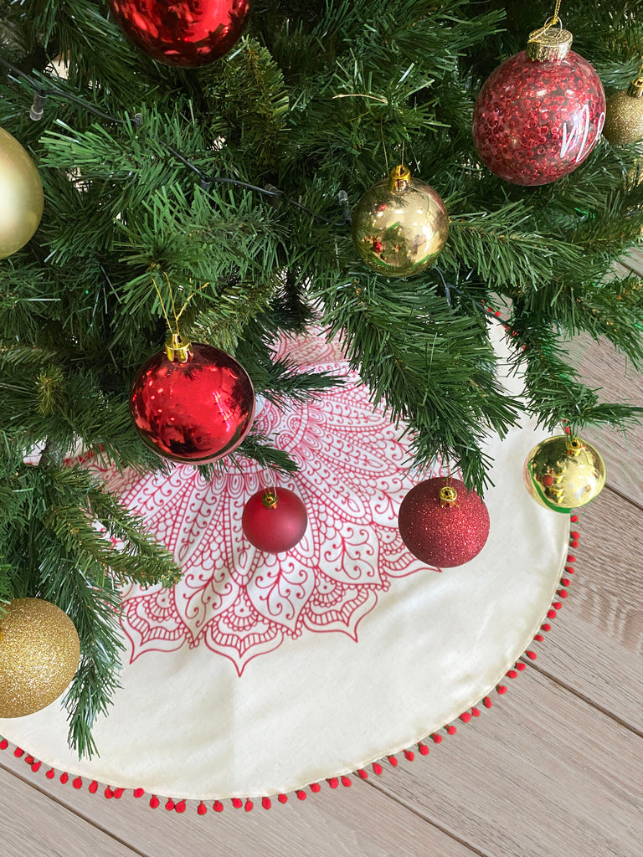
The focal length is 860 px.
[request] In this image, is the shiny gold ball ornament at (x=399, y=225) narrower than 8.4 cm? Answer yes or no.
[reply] Yes
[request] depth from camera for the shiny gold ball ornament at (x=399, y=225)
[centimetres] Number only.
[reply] 52.6
